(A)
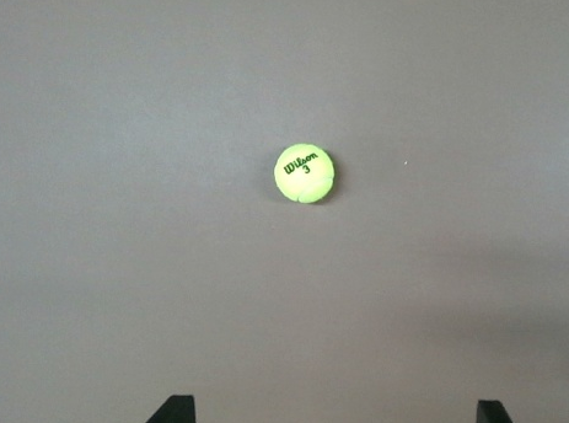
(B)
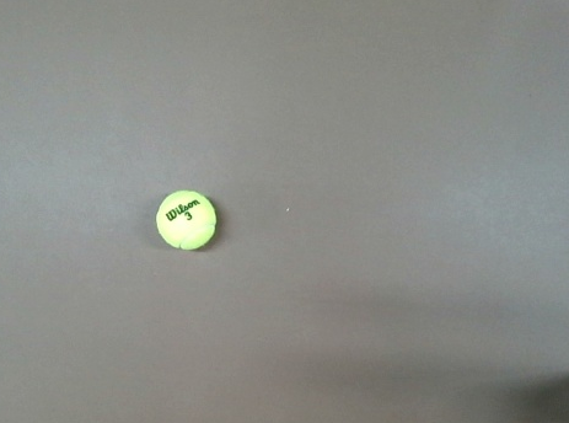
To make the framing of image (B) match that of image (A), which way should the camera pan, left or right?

left

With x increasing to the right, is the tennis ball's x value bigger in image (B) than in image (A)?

no

